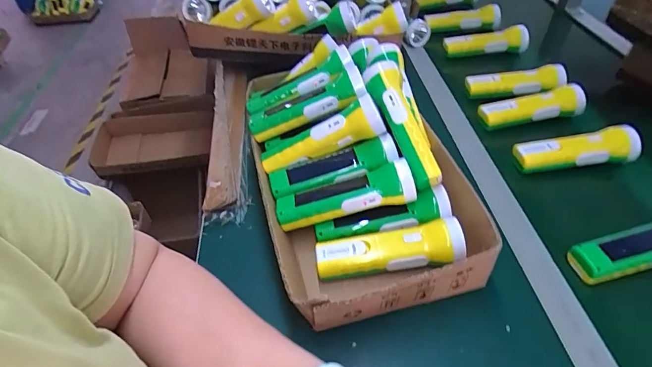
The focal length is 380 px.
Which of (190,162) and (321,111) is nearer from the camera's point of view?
(321,111)

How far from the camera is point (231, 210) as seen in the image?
54.2 centimetres

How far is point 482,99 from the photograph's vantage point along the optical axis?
729 millimetres

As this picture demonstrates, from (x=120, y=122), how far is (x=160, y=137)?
175 mm

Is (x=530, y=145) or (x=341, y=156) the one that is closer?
(x=341, y=156)

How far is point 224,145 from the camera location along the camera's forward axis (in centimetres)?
59.9

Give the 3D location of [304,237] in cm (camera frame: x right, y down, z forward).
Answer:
(-2.7, 6.8, 48.3)

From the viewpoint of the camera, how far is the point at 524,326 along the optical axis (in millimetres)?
403

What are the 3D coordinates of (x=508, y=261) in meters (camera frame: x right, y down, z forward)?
(0.207, 0.089, 0.436)

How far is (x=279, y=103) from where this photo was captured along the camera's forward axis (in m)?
0.552

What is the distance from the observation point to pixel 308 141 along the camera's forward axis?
0.494 meters

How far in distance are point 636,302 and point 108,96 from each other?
2476 millimetres

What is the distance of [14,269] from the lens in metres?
0.203

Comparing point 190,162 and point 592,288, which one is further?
point 190,162

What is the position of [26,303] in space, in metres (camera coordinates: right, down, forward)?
(-0.160, 0.064, 0.205)

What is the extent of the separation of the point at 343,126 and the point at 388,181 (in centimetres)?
8.8

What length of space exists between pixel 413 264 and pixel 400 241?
2.9 cm

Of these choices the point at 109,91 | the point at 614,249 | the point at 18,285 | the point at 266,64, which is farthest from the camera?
the point at 109,91

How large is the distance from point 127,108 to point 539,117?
4.734 ft

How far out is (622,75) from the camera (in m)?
0.743

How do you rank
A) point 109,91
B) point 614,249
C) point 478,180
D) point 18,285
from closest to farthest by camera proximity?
point 18,285
point 614,249
point 478,180
point 109,91

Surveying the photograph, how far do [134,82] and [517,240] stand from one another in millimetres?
1859

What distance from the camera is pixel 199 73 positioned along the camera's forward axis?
1663mm
